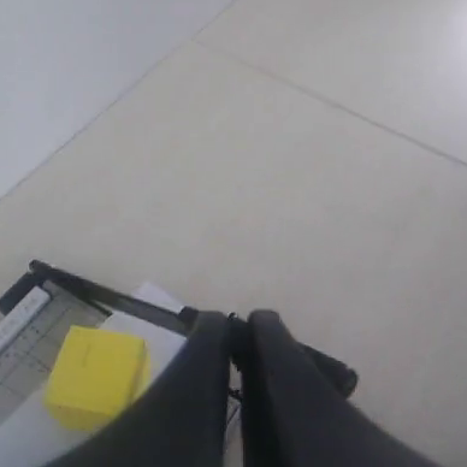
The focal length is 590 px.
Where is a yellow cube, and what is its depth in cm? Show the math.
Position in the image: (100, 368)
Opposite edges: (88, 430), (103, 331)
Size in the image = sqrt((103 - 88)^2 + (430 - 331)^2) = 100 px
Physical size ≈ 7.7 cm
Distance = focal length * physical size / size in the image = 590 * 7.7 / 100 = 45.4 cm
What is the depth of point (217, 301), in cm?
59.5
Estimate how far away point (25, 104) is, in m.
0.608
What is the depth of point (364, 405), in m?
0.530
